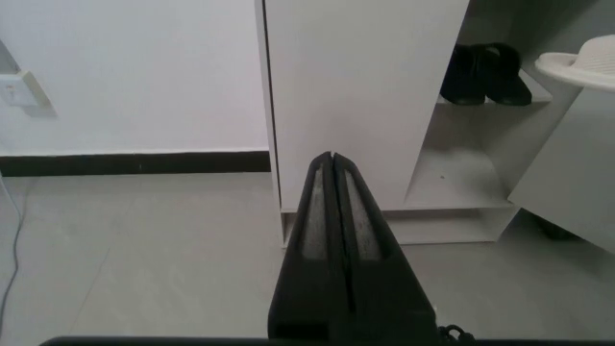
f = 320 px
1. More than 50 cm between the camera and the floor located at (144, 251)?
Yes.
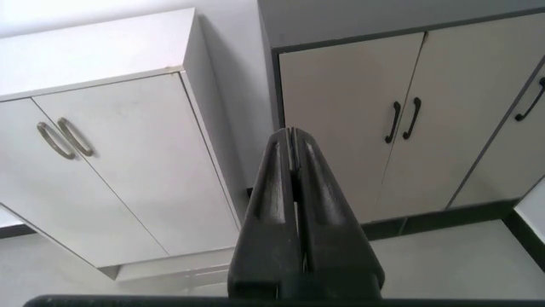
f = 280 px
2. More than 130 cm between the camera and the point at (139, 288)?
No.
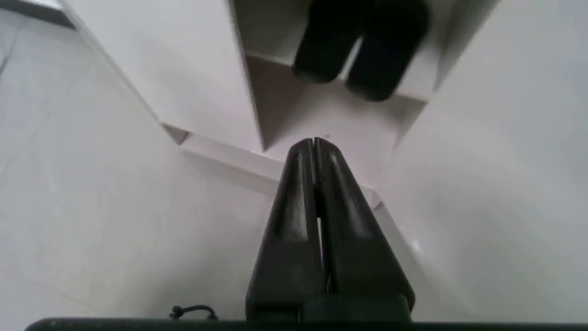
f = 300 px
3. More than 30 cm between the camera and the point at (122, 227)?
Yes.
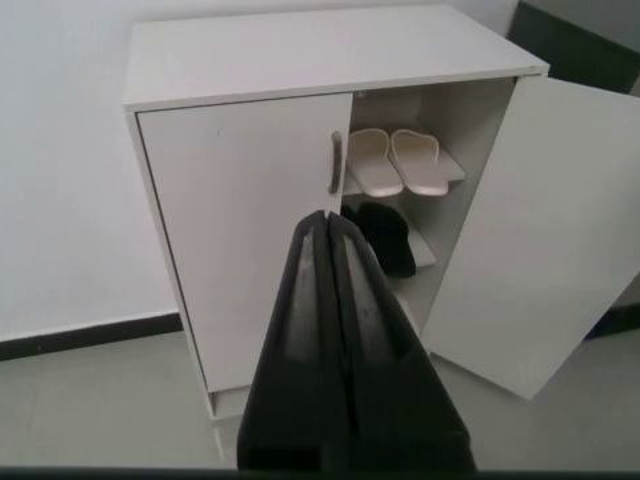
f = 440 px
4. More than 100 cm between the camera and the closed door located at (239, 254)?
No.
